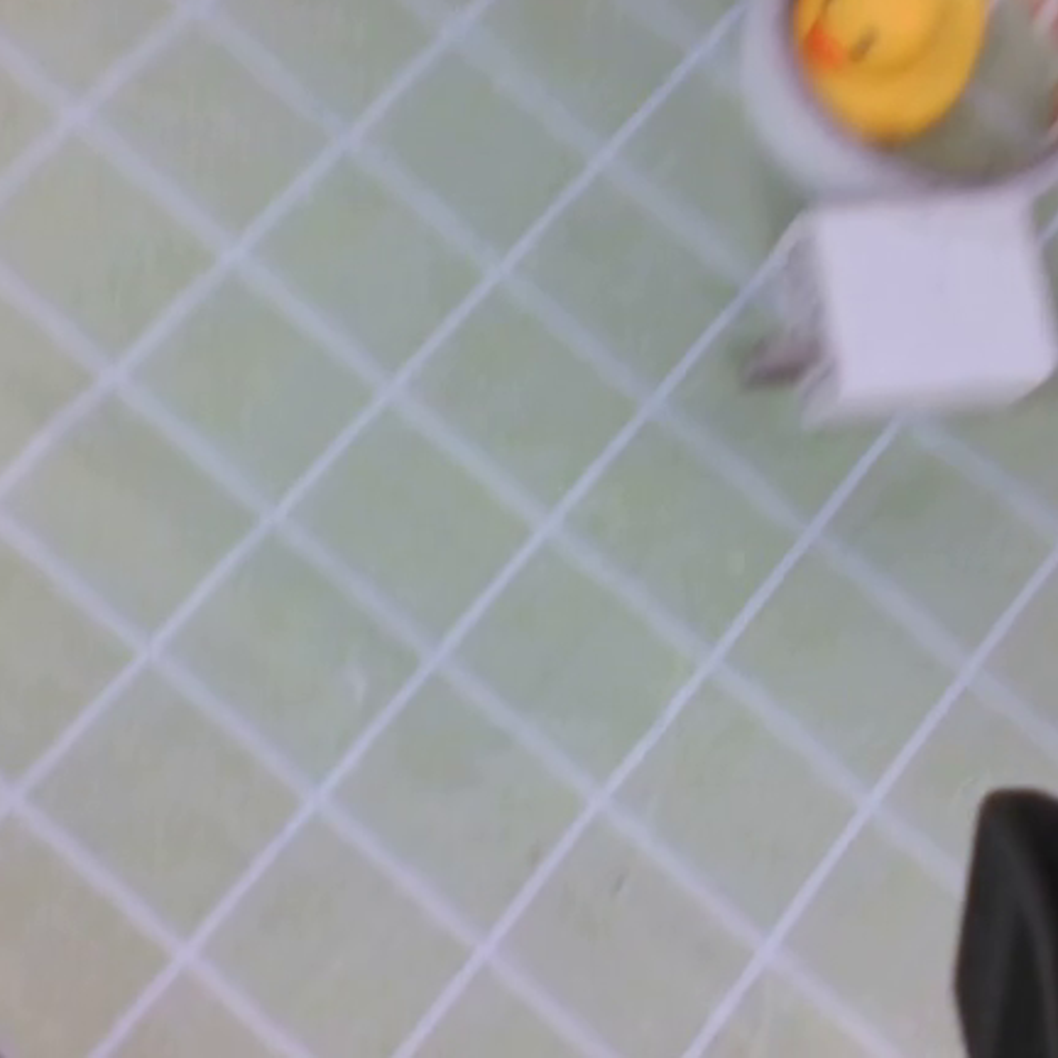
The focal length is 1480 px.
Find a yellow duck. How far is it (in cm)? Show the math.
Position in the image: (890, 11)
Edges: (794, 7), (973, 67)
Size in pixels = √((973 - 794)² + (67 - 7)²) = 189 px
Actual size ≈ 4.6 cm
Distance from the camera = focal length × actual size / size in pixels = 1480 × 4.6 / 189 = 36.0 cm
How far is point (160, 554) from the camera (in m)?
0.324
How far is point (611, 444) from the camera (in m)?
0.346
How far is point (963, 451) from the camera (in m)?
0.359
